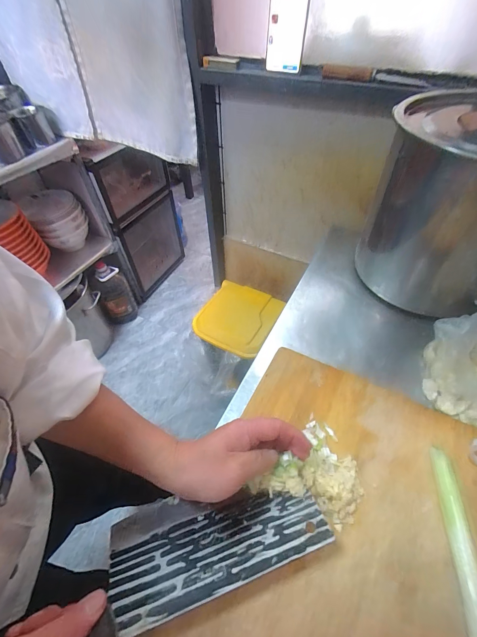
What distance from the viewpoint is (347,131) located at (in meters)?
0.635

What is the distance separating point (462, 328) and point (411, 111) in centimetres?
31.5

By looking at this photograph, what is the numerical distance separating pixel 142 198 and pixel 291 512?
1.469 m

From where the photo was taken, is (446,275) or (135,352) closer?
(446,275)

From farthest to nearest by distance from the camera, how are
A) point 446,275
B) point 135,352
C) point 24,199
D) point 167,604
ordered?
point 135,352 → point 24,199 → point 446,275 → point 167,604

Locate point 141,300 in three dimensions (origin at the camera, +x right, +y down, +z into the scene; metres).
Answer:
(-0.521, -0.097, 1.549)

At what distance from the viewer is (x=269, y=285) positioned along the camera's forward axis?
1.043m

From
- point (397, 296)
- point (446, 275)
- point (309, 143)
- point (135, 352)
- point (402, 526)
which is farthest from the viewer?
point (135, 352)

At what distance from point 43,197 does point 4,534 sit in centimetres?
126.7

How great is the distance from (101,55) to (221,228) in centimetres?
53.6

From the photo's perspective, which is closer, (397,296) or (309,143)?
(397,296)

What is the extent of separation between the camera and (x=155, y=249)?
1.669 metres

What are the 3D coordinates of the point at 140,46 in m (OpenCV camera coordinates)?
(-0.232, -0.641, 0.679)

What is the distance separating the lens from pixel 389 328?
1.576 feet

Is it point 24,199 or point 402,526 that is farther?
point 24,199

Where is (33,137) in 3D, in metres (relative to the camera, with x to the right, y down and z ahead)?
(-0.629, -0.555, 0.885)

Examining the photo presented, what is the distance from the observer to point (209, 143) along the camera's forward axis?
0.824m

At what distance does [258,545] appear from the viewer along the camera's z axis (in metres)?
0.253

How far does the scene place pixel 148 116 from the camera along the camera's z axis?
79.3 cm

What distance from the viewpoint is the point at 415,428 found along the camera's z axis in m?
0.333

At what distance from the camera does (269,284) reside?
1.041m

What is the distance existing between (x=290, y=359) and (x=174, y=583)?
0.267 meters

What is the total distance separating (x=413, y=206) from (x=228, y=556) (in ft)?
1.636
